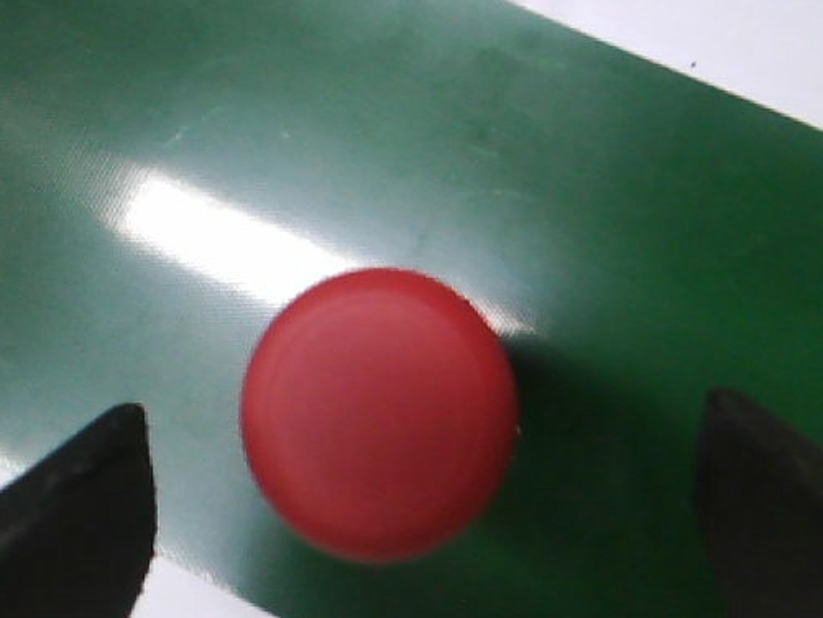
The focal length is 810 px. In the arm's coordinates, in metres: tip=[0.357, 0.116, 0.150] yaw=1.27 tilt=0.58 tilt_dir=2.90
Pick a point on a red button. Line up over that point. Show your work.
Red button: pixel (380, 410)
Spot straight below the gripper: (440, 461)
Offset right in the image: about -0.007 m
Offset up in the image: about 0.006 m
Image right, in the arm's axes = (cos(yaw), sin(yaw)) = (cos(1.27), sin(1.27)) = (0.296, 0.955)
Image up, in the arm's axes = (-sin(yaw), cos(yaw)) = (-0.955, 0.296)
Move = offset right * image right + offset up * image up = -0.007 * (0.296, 0.955) + 0.006 * (-0.955, 0.296) = (-0.008, -0.005) m
Target = tip + move = (0.357, 0.116) + (-0.008, -0.005) = (0.349, 0.111) m
Distance to move = sqrt((-0.008)^2 + (-0.005)^2) = 0.009 m
Lined up already (within 0.02 m)? 0.009 < 0.02, so yes
